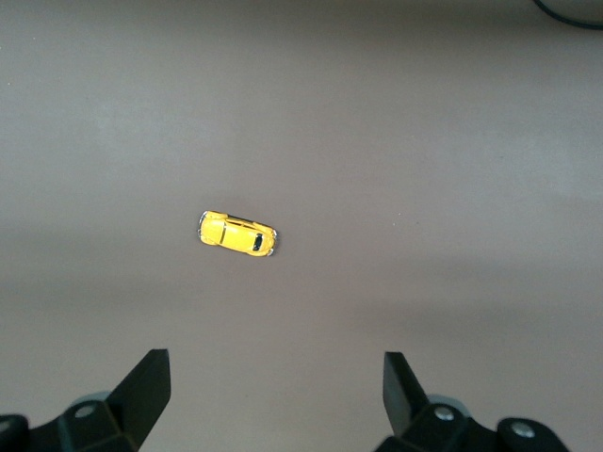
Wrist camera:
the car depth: 20 inches
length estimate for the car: 4 inches
